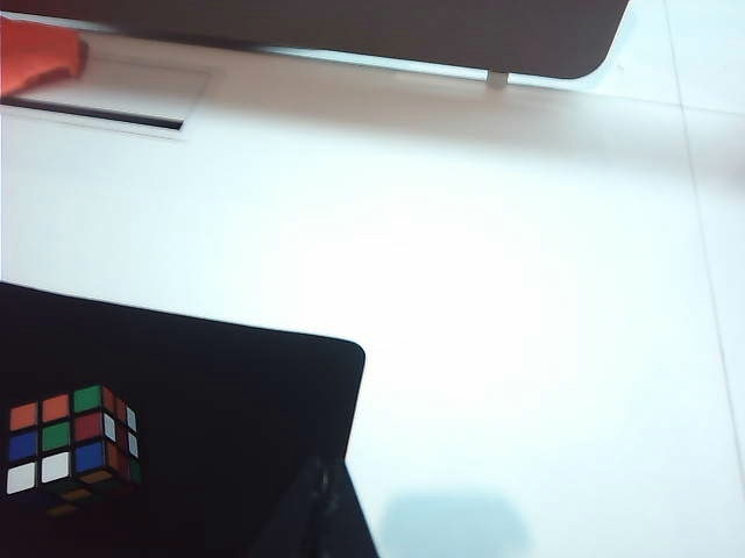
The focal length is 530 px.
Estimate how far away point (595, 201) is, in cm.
50.6
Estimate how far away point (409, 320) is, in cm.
43.6
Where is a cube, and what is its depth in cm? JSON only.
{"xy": [73, 446], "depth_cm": 31.9}
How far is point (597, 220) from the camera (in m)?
0.495
